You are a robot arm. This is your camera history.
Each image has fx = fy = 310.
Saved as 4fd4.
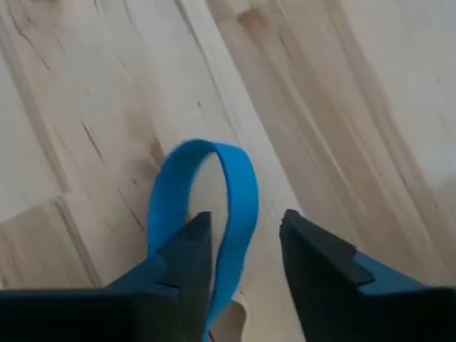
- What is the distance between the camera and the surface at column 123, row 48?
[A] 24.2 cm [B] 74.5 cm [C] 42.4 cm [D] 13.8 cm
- D
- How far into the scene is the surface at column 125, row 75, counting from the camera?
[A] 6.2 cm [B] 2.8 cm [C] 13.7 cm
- C
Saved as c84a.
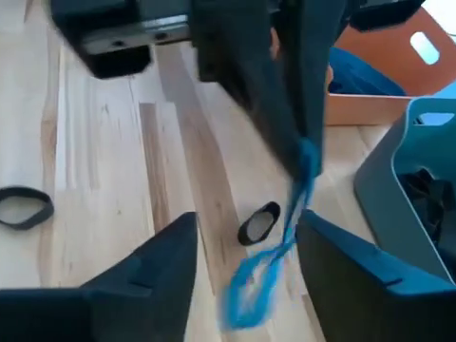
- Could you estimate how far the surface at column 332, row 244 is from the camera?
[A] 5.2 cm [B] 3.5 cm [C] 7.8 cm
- C
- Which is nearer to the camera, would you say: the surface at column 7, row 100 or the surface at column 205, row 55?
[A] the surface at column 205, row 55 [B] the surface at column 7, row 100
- A
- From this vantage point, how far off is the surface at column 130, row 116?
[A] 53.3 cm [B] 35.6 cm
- B
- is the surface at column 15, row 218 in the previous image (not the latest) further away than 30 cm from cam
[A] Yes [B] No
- B
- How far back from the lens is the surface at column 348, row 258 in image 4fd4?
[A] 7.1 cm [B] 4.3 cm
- A
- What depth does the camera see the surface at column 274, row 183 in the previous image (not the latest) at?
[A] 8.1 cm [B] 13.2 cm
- B
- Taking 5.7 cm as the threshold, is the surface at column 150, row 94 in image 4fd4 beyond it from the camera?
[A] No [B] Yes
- B
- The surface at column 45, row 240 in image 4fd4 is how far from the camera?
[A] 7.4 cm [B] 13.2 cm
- B
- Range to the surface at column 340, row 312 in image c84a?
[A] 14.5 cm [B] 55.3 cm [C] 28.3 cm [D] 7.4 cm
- D
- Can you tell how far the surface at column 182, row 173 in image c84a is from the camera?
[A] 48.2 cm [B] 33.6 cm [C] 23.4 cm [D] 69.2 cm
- B
